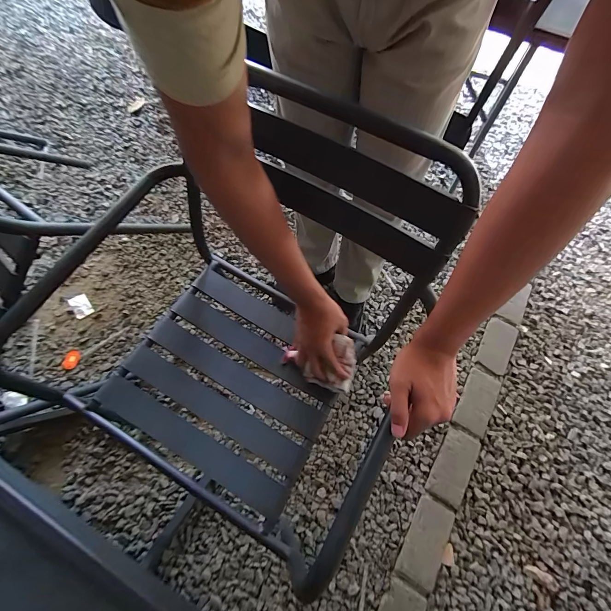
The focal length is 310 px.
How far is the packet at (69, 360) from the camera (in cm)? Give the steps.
Endpoints: (77, 350), (65, 370)
Physical size ~ 7.7 cm
Apparent size = sqrt((77 - 65)**2 + (370 - 350)**2) = 23 px
Distance from the camera = focal length * physical size / apparent size = 310 * 7.7 / 23 = 103.8 cm
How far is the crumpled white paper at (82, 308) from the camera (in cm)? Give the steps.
Endpoints: (74, 296), (85, 317)
Physical size ~ 8.4 cm
Apparent size = sqrt((85 - 74)**2 + (317 - 296)**2) = 24 px
Distance from the camera = focal length * physical size / apparent size = 310 * 8.4 / 24 = 108.5 cm
